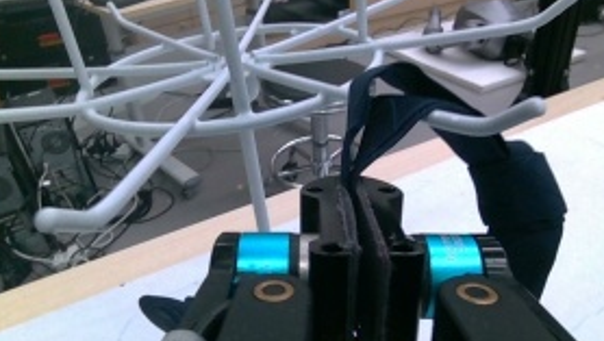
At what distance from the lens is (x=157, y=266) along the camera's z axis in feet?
1.313

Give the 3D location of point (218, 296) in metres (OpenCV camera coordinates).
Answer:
(-0.014, 0.021, 0.078)

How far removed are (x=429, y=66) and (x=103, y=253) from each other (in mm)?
1798

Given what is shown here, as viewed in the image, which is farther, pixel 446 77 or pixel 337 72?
pixel 446 77

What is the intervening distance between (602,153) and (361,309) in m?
0.482

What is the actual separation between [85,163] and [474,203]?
4.740 ft

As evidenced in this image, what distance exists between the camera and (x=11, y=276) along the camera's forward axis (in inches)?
55.17

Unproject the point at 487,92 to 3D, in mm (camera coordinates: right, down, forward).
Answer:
(865, -362, 2213)

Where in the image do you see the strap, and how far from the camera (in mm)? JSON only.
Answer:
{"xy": [494, 196], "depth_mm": 116}

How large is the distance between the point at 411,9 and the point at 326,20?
581mm

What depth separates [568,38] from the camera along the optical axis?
1409 millimetres

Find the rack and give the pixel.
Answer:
(233, 74)

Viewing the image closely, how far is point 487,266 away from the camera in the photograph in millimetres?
82

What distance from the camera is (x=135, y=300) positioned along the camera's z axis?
0.351m

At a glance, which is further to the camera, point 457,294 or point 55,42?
point 55,42

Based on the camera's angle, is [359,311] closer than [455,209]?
Yes

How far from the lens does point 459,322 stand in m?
0.063

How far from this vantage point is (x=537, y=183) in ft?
0.357

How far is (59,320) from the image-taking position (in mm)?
341
